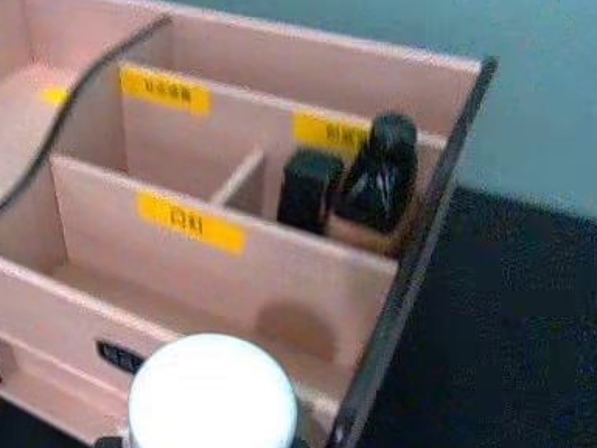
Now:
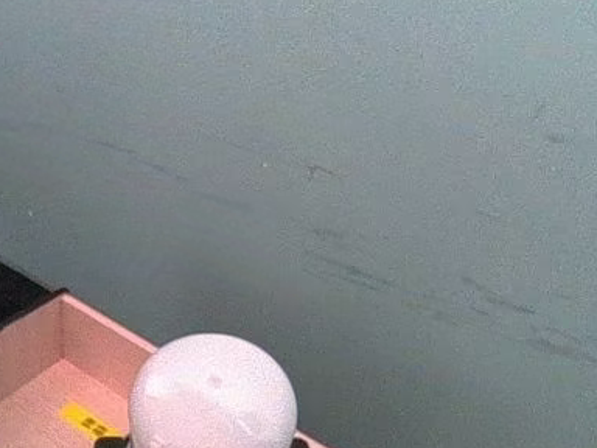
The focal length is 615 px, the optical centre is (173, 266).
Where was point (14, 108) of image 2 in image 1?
out of view
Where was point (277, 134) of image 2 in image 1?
out of view
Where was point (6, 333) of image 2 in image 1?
out of view
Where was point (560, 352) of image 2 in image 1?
out of view
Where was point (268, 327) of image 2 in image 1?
hidden
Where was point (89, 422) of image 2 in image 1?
hidden
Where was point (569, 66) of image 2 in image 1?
out of view
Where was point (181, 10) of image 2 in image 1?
out of view
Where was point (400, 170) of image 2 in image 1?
out of view
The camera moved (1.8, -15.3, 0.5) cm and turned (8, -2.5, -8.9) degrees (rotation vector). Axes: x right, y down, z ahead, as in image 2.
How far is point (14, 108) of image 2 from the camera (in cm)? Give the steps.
Same point in image 1: out of view, so can't triangulate
Depth by eye ≈ 53.8 cm
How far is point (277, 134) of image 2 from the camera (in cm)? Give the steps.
Same point in image 1: out of view, so can't triangulate
Depth by eye ≈ 38.8 cm
